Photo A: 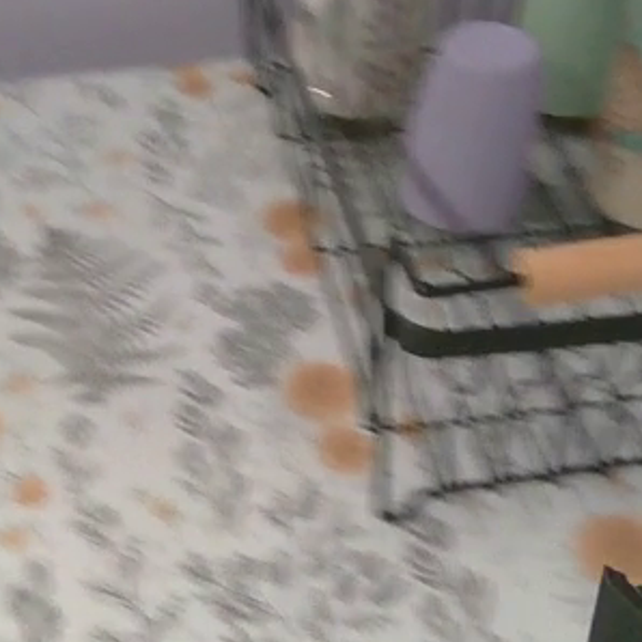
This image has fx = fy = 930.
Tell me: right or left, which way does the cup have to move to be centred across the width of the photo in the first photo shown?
left
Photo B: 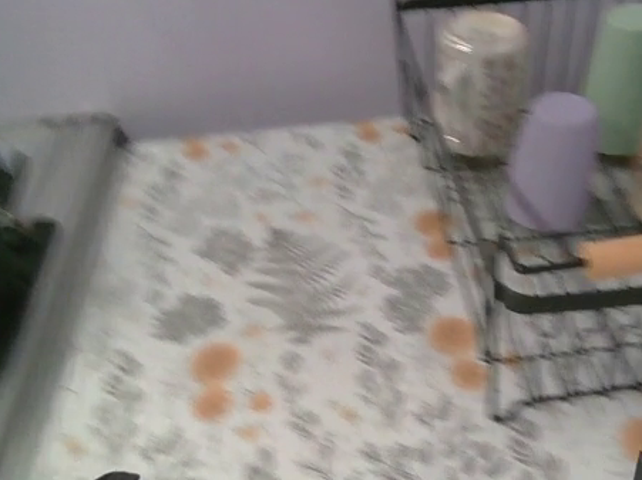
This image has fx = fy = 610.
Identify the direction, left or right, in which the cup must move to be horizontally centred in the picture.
left
